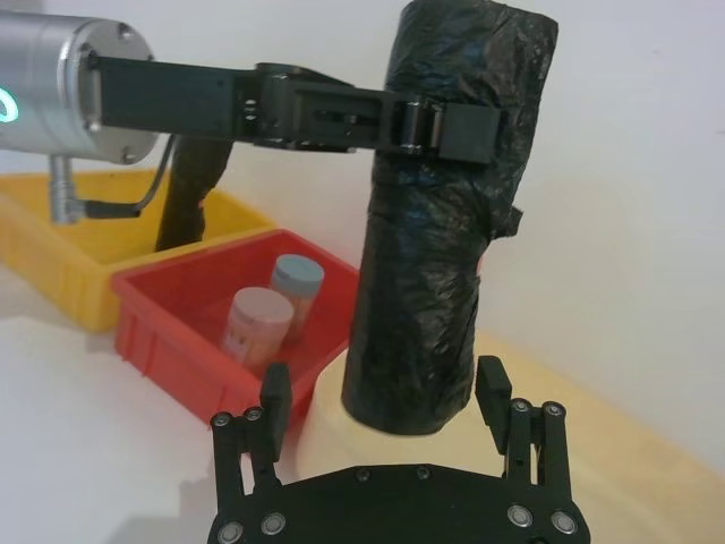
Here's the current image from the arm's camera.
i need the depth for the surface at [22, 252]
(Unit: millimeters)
391 millimeters.
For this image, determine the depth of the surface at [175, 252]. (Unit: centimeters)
41.1 centimeters.
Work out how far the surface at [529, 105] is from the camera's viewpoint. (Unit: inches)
6.1 inches.
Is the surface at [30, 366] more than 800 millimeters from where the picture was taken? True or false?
False.
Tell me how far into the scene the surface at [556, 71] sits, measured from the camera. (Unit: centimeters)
44.7 centimeters.
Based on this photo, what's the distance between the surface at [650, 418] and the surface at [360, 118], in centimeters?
51.7 centimeters.
